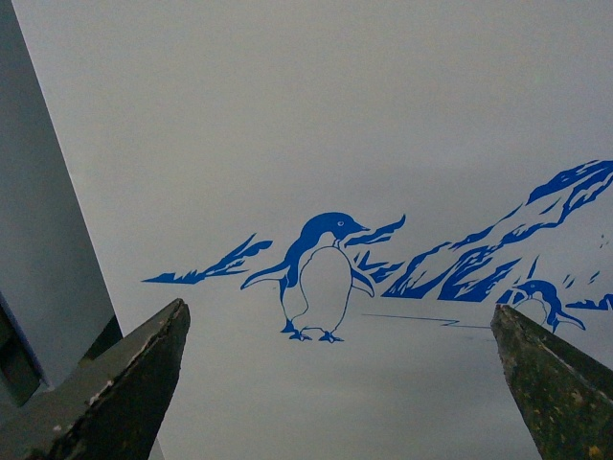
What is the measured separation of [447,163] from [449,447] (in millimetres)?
288

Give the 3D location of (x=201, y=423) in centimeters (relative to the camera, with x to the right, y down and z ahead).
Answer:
(-10.6, 19.1, 38.7)

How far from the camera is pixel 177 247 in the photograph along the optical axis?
277mm

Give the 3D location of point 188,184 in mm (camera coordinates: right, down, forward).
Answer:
(-78, -34, 253)

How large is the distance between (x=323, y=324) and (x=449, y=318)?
0.097m

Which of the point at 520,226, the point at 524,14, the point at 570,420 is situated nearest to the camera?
the point at 570,420

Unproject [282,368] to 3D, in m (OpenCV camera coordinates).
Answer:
(-0.021, 0.116, 0.335)

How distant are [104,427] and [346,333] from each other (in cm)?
25.4

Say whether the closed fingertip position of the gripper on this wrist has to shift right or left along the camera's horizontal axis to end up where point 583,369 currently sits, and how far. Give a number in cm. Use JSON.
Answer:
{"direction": "right", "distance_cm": 4.5}

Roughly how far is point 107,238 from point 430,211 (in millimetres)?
229

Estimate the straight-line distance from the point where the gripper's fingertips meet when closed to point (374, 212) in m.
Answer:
0.158

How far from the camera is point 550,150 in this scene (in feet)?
0.736

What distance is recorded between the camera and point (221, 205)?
0.257 meters

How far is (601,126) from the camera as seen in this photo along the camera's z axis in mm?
216

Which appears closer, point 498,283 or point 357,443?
point 498,283

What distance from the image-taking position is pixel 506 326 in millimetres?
95

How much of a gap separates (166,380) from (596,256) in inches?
11.20

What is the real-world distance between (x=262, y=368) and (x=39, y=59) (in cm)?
27.6

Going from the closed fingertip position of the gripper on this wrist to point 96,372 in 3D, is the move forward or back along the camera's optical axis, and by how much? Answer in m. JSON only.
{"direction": "back", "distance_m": 0.031}

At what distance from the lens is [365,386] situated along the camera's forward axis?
1.106ft

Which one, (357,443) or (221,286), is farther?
(357,443)

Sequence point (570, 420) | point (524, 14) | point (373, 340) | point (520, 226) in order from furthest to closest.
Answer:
point (373, 340) → point (520, 226) → point (524, 14) → point (570, 420)

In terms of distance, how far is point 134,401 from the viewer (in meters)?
0.074

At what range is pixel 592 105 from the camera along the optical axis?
0.692 ft

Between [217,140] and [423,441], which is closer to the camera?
[217,140]

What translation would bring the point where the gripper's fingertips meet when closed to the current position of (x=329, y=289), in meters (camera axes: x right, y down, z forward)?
(0.008, 0.019, 0.184)

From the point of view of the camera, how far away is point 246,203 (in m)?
0.255
